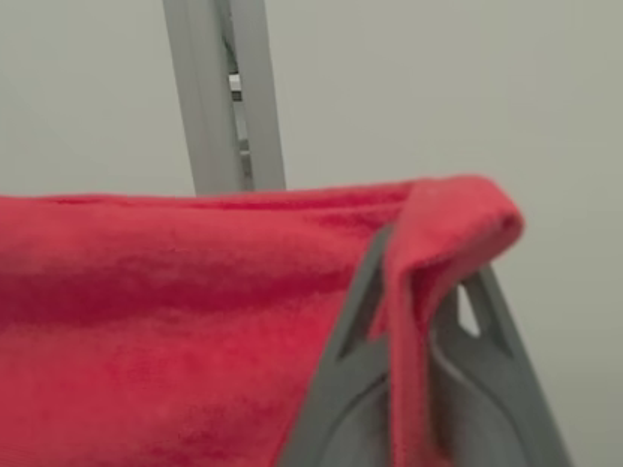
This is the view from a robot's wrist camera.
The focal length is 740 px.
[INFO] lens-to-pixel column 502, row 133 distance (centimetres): 44.1
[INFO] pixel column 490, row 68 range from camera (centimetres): 43.0
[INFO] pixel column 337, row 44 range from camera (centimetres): 46.1
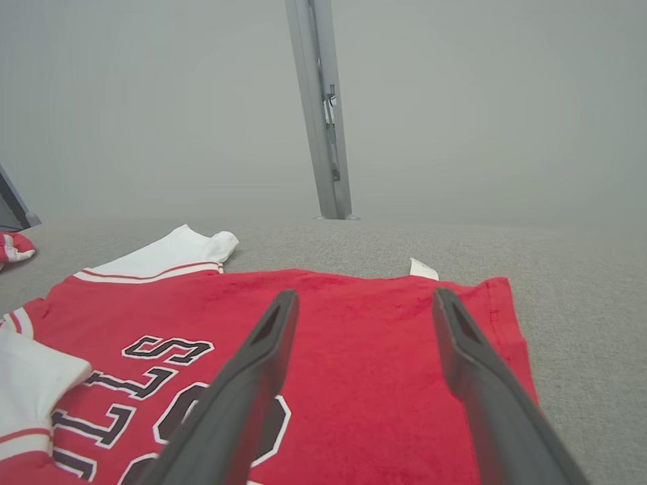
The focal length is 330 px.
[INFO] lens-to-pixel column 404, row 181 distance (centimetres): 67.1
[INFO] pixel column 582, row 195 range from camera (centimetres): 55.2
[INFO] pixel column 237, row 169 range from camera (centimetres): 78.1
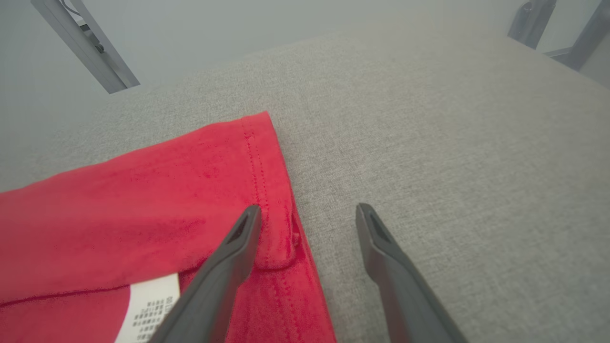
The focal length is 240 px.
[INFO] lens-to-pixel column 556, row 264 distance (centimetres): 8.9
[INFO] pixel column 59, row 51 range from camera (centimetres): 42.9
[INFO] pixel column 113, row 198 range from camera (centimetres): 12.8
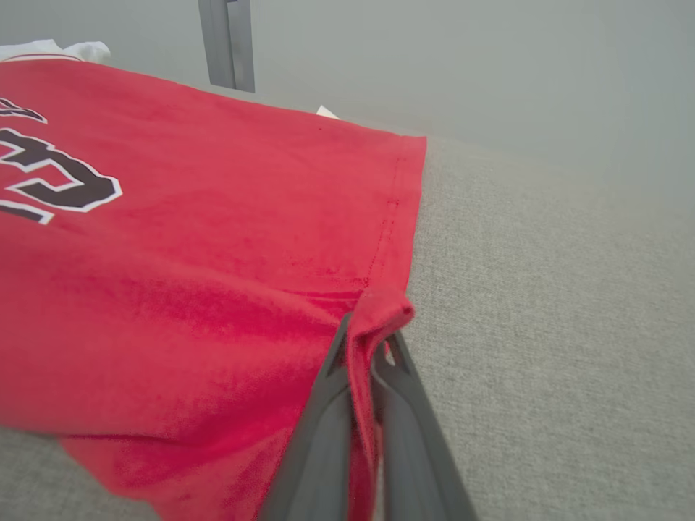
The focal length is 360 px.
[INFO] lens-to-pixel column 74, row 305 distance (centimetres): 11.8
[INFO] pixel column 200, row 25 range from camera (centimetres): 54.7
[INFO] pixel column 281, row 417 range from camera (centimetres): 10.5
